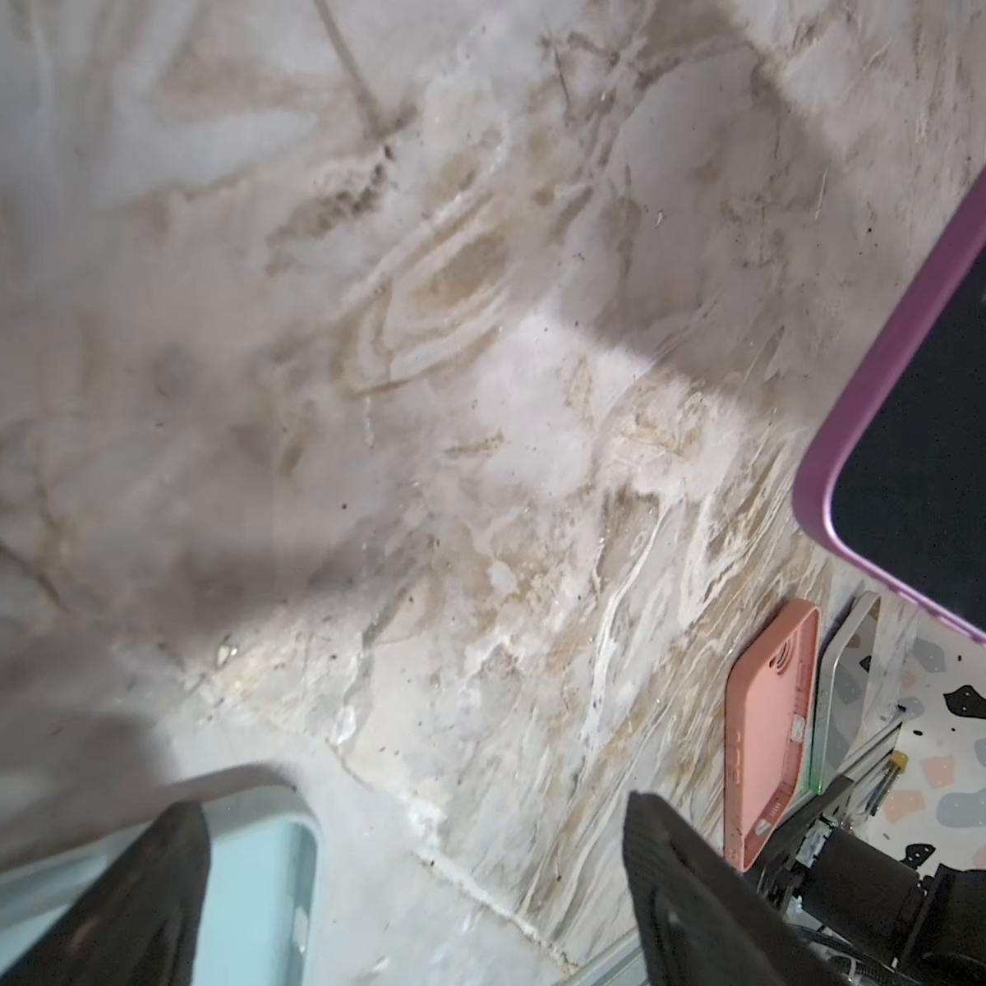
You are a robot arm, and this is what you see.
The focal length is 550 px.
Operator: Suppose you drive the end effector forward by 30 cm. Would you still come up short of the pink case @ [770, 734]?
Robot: no
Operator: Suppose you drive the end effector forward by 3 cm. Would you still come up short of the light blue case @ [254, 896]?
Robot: no
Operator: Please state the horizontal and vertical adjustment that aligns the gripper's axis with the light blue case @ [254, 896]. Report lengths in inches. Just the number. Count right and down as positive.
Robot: [-1.4, 1.4]
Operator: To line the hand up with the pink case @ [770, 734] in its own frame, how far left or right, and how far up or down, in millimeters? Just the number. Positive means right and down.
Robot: [202, 153]
